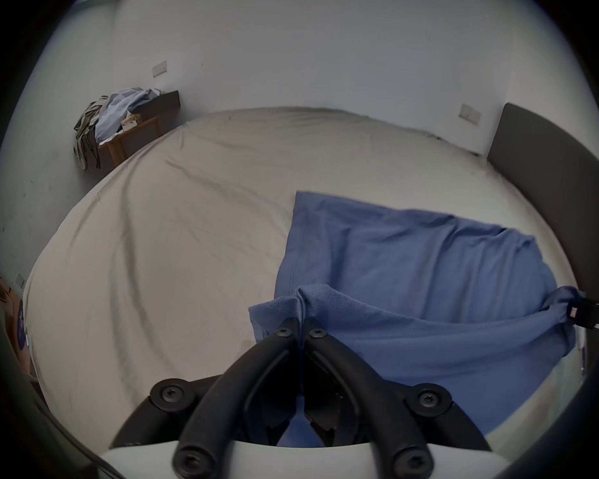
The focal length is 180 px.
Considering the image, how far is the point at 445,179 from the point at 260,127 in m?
0.625

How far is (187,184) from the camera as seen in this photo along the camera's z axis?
1.013ft

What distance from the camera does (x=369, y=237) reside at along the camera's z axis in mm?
219

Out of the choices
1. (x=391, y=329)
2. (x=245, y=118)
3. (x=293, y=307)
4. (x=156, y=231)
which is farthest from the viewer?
(x=245, y=118)

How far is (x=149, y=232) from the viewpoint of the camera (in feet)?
0.728

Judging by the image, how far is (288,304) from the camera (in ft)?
0.373

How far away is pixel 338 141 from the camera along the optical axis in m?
0.482

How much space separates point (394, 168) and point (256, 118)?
647 mm

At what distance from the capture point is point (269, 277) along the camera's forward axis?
184mm

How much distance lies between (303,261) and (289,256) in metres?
0.018

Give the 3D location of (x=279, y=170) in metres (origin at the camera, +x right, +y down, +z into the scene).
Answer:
(-0.039, -0.134, 0.339)

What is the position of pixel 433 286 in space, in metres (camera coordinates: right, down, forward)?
(0.150, 0.053, 0.167)

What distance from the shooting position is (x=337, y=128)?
591 mm

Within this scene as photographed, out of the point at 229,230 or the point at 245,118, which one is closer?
the point at 229,230

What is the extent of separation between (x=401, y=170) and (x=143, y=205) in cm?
56.0

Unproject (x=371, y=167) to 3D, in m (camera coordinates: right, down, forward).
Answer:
(0.161, -0.163, 0.372)

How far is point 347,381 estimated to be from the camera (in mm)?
53

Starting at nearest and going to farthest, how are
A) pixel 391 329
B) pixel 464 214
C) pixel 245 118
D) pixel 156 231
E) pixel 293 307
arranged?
1. pixel 293 307
2. pixel 391 329
3. pixel 156 231
4. pixel 464 214
5. pixel 245 118

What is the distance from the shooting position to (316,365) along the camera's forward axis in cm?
7.0

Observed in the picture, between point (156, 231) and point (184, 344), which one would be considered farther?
point (156, 231)

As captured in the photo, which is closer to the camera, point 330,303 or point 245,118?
point 330,303

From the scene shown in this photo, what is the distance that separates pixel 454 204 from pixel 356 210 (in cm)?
25.3
